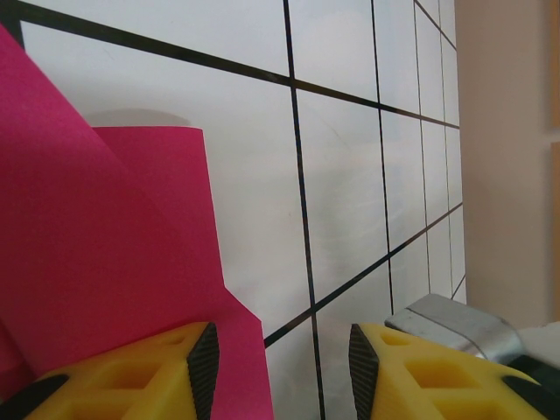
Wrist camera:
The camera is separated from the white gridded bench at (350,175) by 19 centimetres.
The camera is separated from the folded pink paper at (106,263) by 7 centimetres.
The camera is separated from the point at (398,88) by 26 centimetres.
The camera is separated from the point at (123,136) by 8 centimetres.
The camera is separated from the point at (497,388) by 6 centimetres.
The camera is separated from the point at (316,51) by 16 centimetres.
